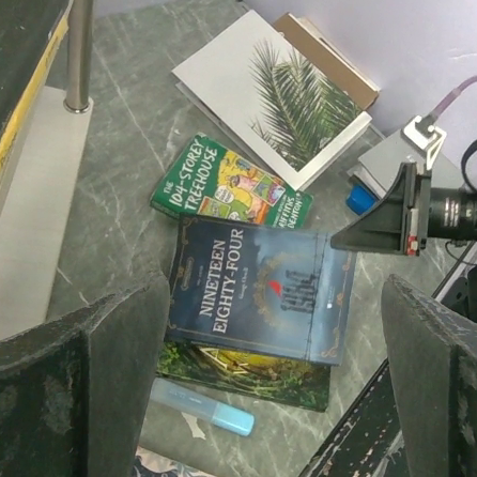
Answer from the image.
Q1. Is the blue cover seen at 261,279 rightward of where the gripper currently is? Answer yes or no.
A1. No.

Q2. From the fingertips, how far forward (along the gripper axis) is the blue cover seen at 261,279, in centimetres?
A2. 21.2

